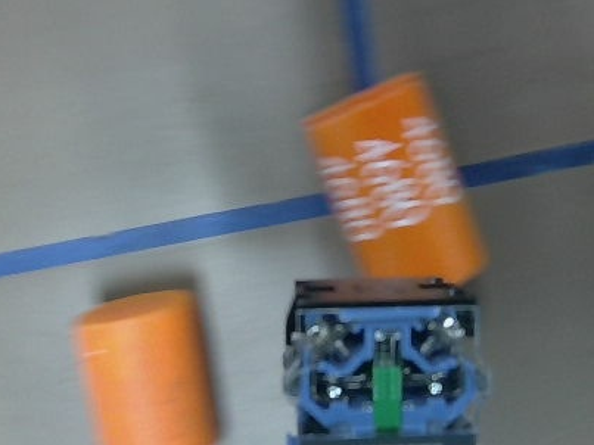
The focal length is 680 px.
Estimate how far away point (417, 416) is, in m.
0.137
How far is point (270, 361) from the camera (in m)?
0.309
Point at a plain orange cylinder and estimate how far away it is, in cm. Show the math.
Pixel: (140, 345)
Endpoints: (92, 416), (209, 391)
Span in the image = sqrt((209 - 92)^2 + (416 - 391)^2) = 120 px
Actual span: about 4.8 cm
Distance from the camera = focal length * actual span / span in the image = 680 * 4.8 / 120 = 27.2 cm
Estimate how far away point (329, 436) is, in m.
0.136
